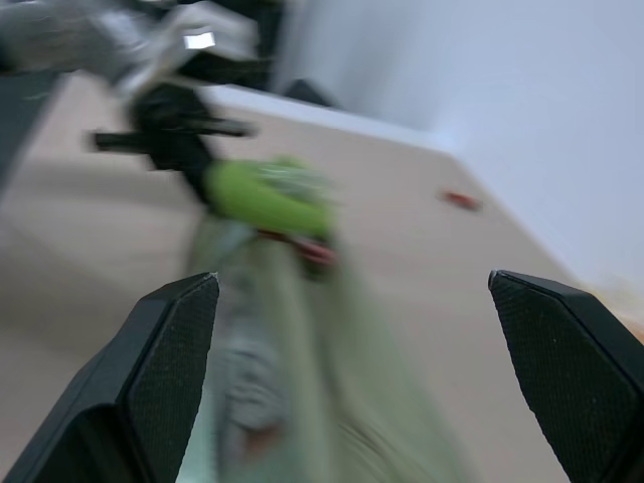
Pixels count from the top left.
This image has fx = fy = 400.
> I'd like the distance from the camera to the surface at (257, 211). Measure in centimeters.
The surface at (257, 211) sits 24.0 cm from the camera.
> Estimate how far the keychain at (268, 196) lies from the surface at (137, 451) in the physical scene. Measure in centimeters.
The surface at (137, 451) and the keychain at (268, 196) sit about 18.6 cm from each other.
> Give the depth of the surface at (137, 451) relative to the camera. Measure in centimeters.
The surface at (137, 451) appears at a camera distance of 6.1 cm.
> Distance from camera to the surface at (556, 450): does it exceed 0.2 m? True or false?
False
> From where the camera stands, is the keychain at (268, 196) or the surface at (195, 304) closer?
Between the keychain at (268, 196) and the surface at (195, 304), the lens is nearest to the surface at (195, 304).
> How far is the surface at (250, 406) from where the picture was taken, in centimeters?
Along the camera's viewing axis, the surface at (250, 406) is 24.1 cm out.
